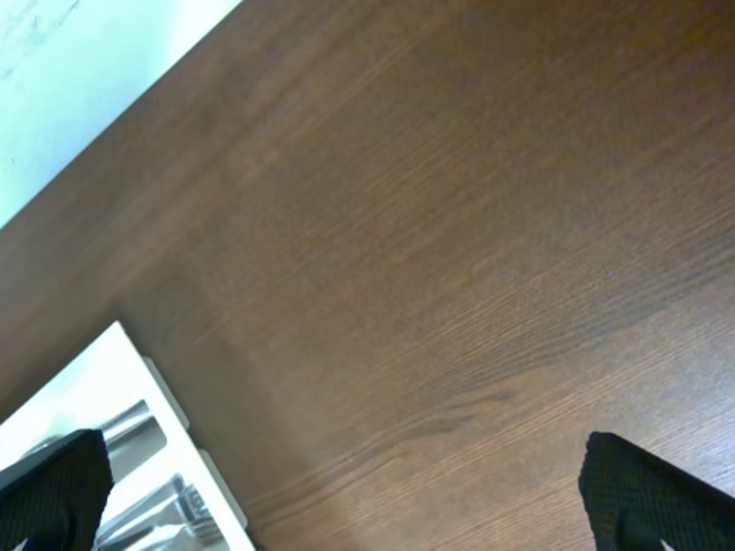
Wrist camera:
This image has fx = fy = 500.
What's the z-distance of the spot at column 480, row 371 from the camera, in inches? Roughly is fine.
15
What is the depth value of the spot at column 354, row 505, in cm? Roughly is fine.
41
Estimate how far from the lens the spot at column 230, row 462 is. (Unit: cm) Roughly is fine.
44
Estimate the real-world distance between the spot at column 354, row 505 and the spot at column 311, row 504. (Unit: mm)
39
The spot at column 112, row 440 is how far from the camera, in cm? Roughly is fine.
47
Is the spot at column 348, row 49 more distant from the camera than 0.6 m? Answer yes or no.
no
